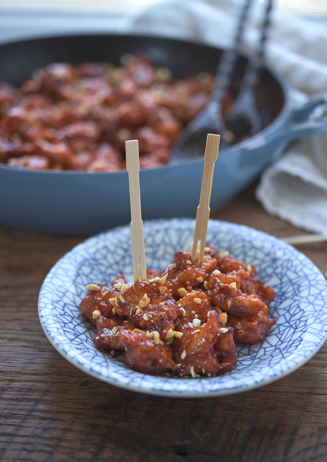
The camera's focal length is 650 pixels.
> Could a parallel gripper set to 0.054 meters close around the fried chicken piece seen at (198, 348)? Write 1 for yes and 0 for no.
1
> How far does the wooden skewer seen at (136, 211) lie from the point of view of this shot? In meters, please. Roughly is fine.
around 0.35 meters
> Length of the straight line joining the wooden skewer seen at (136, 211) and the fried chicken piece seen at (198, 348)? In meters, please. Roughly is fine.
around 0.08 meters
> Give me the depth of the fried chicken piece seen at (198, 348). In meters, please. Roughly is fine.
around 0.33 meters
